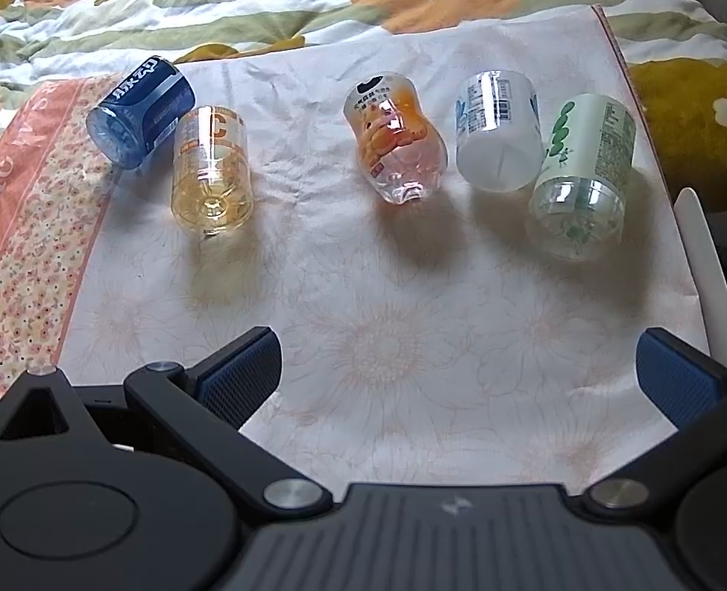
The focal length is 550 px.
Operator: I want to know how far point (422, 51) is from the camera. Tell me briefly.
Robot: Somewhere near 0.481 m.
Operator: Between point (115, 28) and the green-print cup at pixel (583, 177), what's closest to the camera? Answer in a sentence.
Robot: The green-print cup at pixel (583, 177) is the nearer one.
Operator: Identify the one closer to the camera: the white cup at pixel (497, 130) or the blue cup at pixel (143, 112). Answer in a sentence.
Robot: The white cup is closest.
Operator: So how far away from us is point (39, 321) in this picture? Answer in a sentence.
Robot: It's about 0.388 m away.
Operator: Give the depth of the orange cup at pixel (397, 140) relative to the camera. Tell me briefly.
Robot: 0.350 m, roughly.
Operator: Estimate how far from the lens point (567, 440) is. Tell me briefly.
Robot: 0.293 m, roughly.
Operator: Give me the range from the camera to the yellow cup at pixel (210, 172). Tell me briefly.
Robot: 0.368 m from the camera.
